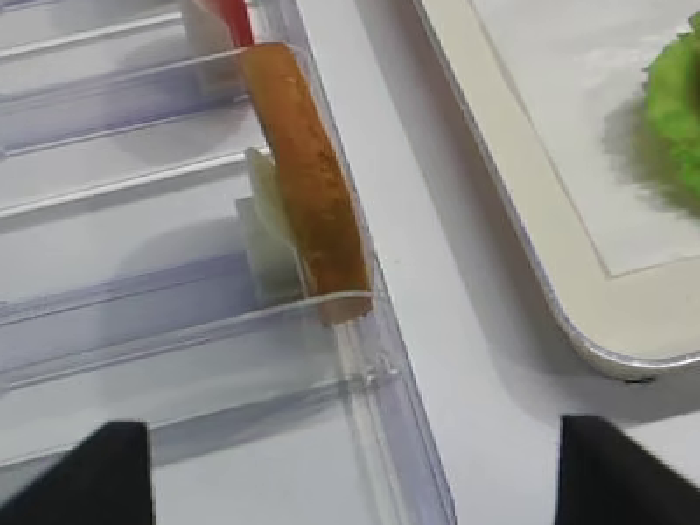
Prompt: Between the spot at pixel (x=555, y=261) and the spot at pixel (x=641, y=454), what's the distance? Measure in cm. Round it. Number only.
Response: 24

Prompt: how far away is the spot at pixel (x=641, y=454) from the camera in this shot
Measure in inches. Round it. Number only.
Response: 4

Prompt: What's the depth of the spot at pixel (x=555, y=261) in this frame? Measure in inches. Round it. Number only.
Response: 13

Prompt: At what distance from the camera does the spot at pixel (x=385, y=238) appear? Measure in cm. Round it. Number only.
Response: 35

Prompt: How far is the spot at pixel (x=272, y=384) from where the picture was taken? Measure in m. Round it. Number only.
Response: 0.32

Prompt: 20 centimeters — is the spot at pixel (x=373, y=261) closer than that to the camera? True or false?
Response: false

